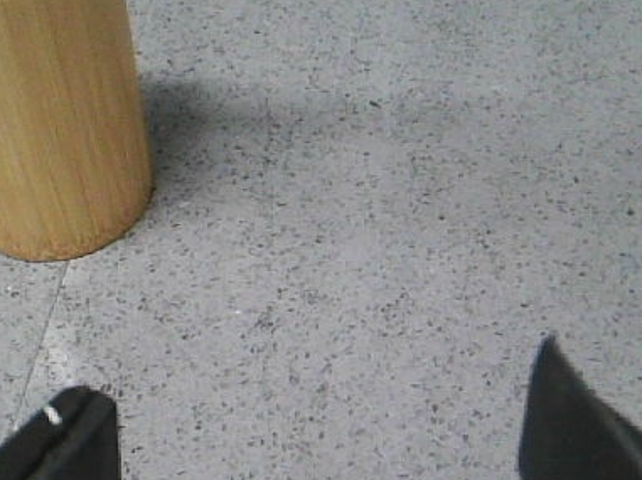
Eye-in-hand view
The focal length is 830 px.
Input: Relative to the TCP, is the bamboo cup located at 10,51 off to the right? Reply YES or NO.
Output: NO
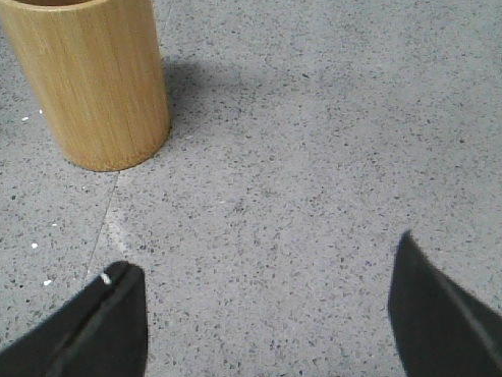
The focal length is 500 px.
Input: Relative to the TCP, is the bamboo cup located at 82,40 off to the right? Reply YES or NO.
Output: NO
